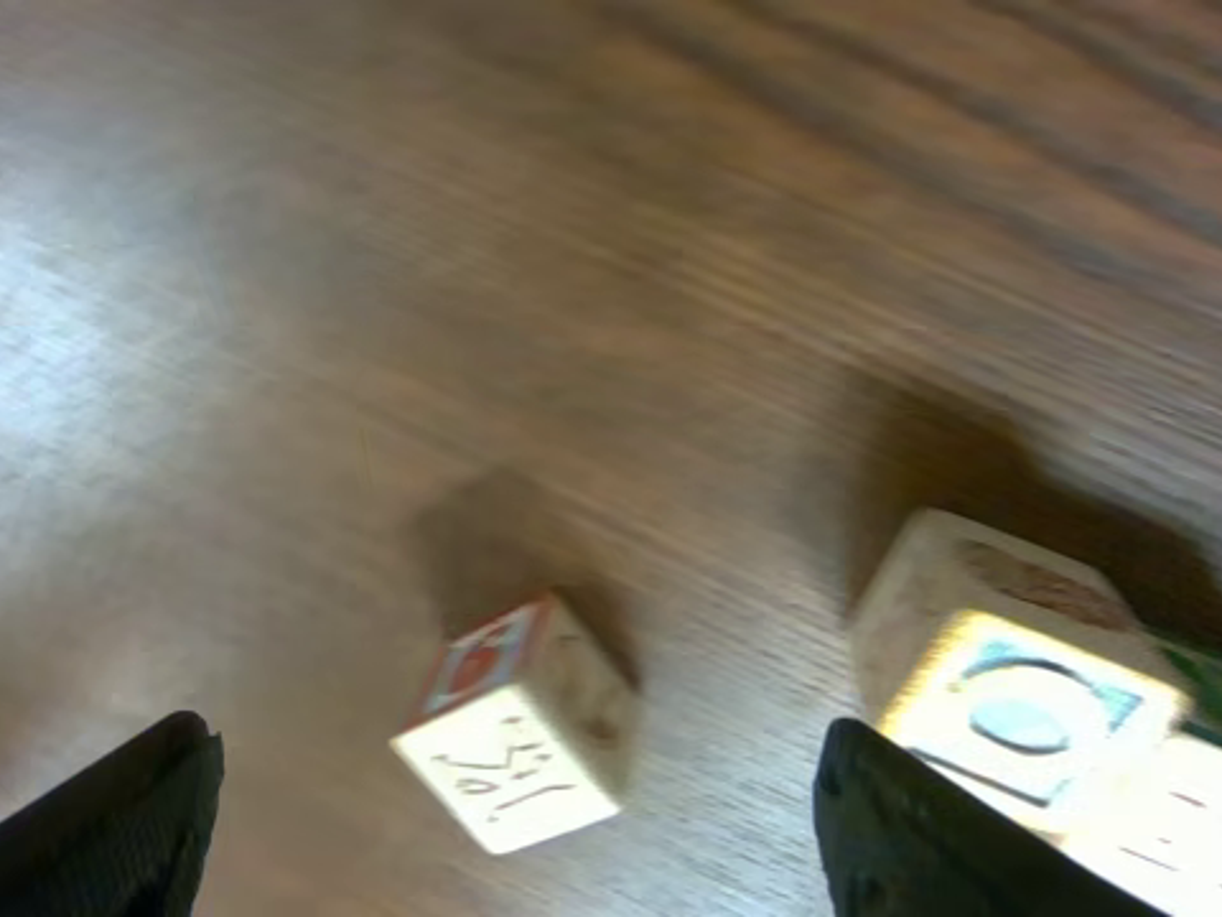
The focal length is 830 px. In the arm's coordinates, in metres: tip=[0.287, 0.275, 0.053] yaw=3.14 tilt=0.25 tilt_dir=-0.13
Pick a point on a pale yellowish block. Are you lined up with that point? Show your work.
Pale yellowish block: pixel (515, 739)
Spot straight below the gripper: (596, 523)
Offset right in the picture ≈ -0.008 m
Offset up in the picture ≈ -0.025 m
Picture right, in the arm's axes = (cos(yaw), sin(yaw)) = (cos(3.14), sin(3.14)) = (-1.000, 0.002)
Picture up, in the arm's axes = (-sin(yaw), cos(yaw)) = (-0.002, -1.000)
Move = offset right * picture right + offset up * picture up = -0.008 * (-1.000, 0.002) + (-0.025) * (-0.002, -1.000) = (0.008, 0.025) m
Goal = tip + move = (0.287, 0.275) + (0.008, 0.025) = (0.295, 0.300) m
Distance to move = sqrt(0.008^2 + 0.025^2) = 0.026 m
Lined up (within 0.02 m)? 0.026 >= 0.02, so no
